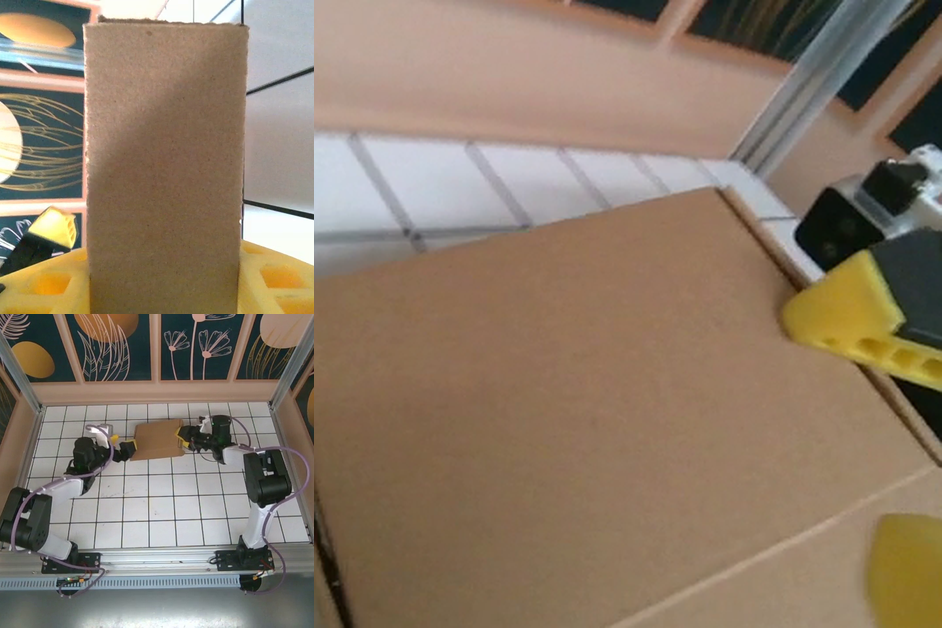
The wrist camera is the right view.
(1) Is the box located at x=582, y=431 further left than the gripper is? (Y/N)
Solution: N
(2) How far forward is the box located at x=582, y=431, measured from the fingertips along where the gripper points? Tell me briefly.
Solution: Roughly 112 millimeters ahead of the tips.
